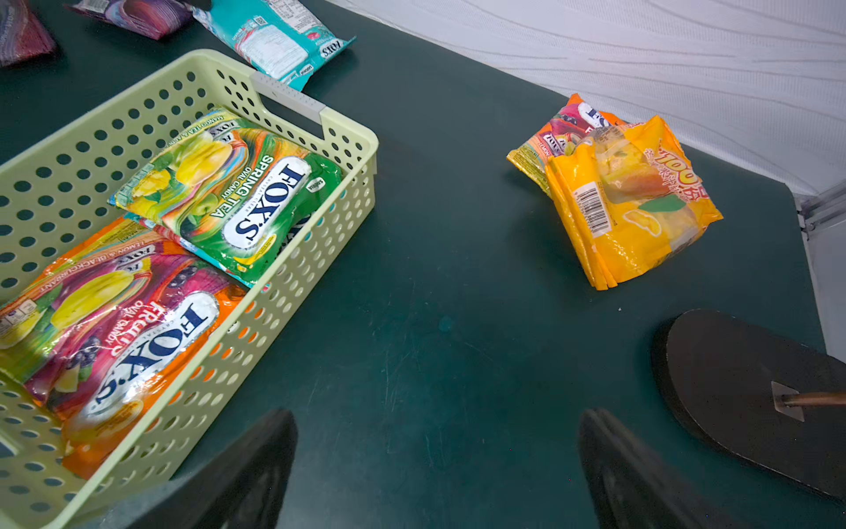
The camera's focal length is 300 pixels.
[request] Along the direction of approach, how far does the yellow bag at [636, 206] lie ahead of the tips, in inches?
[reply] 8.9 in
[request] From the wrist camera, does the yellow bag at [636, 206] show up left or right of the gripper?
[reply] Right
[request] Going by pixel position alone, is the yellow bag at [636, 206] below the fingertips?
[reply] No
